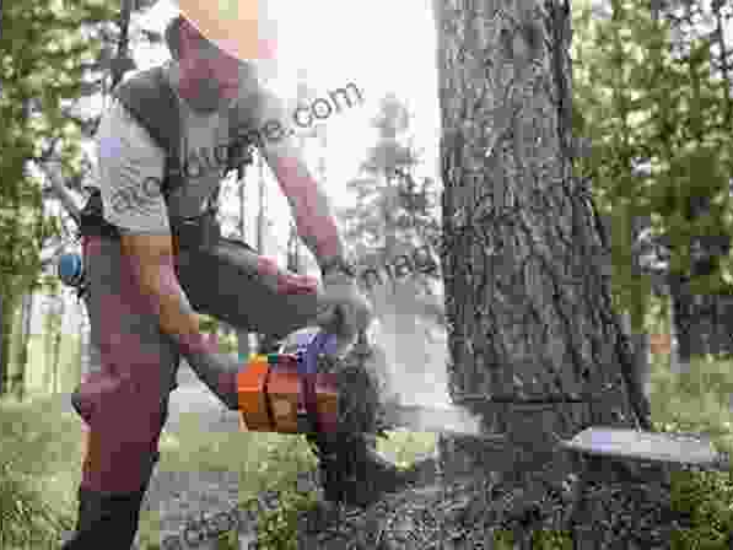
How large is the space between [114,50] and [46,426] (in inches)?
182

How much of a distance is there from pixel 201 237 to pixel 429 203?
425 inches

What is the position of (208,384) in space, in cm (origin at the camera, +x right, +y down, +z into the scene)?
(-55, 38, 198)

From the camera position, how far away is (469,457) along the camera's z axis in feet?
7.54

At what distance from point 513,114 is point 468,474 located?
144 centimetres

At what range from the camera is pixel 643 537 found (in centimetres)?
180

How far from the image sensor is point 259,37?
198 cm

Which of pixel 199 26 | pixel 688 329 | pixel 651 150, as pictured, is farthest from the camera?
pixel 688 329

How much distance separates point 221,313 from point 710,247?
31.3ft

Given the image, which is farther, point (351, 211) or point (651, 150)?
point (351, 211)

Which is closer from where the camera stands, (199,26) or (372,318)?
(199,26)

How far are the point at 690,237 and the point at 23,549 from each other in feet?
30.8

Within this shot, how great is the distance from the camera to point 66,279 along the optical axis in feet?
7.45

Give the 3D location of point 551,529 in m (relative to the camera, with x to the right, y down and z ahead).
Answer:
(0.59, 0.81, 1.84)

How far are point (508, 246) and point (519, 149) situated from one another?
39 centimetres

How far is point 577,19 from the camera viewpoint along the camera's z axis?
8.87 meters

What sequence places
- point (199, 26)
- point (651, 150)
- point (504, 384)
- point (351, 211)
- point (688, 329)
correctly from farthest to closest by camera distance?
point (351, 211), point (688, 329), point (651, 150), point (504, 384), point (199, 26)

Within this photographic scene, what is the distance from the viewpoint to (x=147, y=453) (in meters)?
2.07

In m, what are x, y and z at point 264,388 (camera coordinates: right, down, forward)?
(-0.34, 0.37, 1.88)

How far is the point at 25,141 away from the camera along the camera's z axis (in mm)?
6507

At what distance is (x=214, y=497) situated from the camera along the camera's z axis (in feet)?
11.5

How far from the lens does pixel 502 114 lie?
7.56ft

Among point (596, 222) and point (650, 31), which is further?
point (650, 31)
